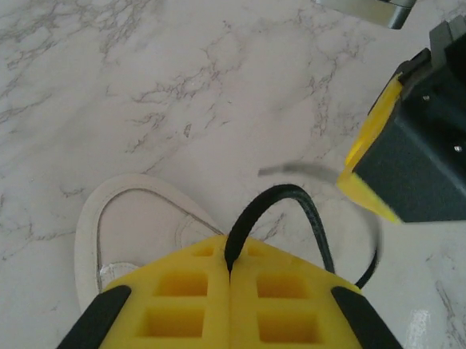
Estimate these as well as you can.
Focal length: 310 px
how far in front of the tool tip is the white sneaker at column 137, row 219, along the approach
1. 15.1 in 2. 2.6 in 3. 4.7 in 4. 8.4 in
2

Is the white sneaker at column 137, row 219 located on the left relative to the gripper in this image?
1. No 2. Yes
2

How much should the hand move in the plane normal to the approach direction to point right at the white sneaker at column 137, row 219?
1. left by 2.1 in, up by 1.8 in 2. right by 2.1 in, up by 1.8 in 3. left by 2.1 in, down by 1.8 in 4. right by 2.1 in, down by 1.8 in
3

